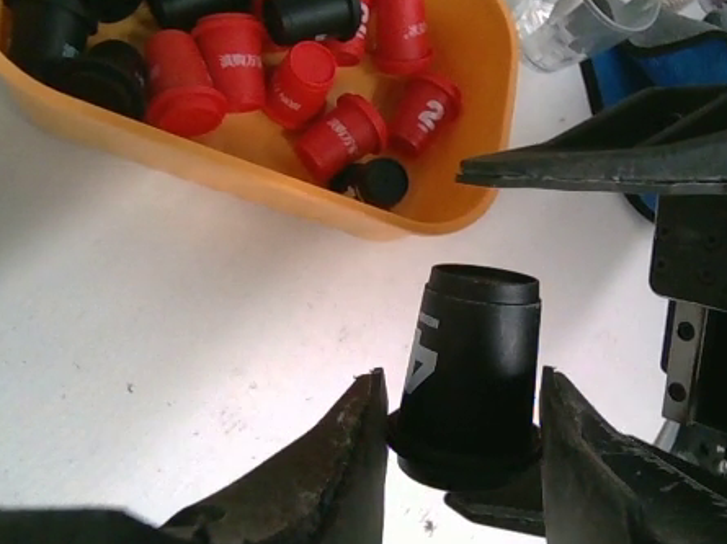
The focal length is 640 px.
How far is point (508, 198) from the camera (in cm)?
41.7
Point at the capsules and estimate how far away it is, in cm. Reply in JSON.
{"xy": [237, 43], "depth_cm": 30.8}
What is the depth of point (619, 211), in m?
0.466
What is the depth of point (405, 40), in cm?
35.5
